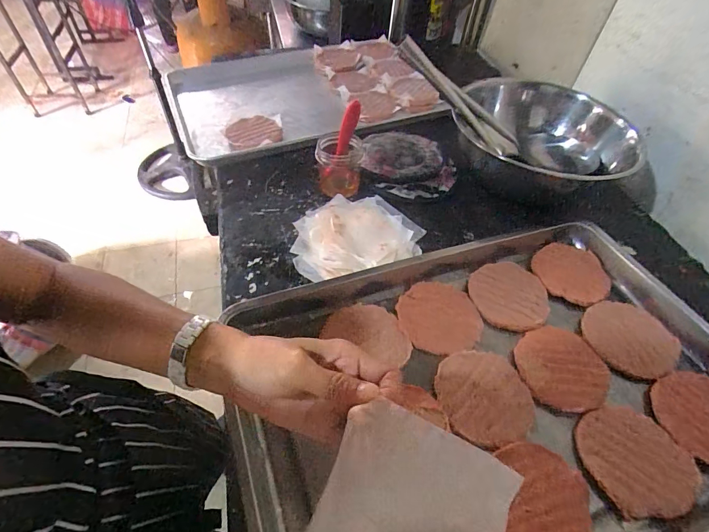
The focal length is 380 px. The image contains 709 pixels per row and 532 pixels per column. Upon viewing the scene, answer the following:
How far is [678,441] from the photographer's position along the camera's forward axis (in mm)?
419

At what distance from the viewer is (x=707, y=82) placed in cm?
61.1

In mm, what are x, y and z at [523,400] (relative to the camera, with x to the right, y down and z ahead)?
(198, 158, 447)

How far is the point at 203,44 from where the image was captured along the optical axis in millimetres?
1277

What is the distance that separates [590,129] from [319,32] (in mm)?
992

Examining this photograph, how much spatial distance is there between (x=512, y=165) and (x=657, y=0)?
0.417 metres

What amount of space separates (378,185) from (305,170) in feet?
0.504

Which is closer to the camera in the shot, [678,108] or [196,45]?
[678,108]

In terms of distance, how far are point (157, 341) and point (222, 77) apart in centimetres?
88.4

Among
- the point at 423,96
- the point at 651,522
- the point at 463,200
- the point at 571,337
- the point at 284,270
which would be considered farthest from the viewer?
the point at 423,96

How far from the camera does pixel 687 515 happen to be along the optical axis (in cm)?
37.6

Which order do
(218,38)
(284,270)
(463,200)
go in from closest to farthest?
(284,270) < (463,200) < (218,38)

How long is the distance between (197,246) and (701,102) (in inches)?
68.15

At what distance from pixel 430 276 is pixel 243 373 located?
36.6cm

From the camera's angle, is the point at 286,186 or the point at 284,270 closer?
the point at 284,270

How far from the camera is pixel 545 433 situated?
16.77 inches

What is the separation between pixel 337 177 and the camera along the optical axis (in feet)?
2.298

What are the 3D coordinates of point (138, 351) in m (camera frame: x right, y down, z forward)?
(-0.177, 0.070, 0.312)

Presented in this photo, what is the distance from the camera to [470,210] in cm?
65.8

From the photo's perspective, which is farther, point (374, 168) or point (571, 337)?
point (374, 168)

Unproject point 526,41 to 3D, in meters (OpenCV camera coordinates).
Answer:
(0.460, -0.602, 1.021)

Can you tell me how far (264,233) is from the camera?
2.094 feet

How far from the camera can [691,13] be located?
0.602m
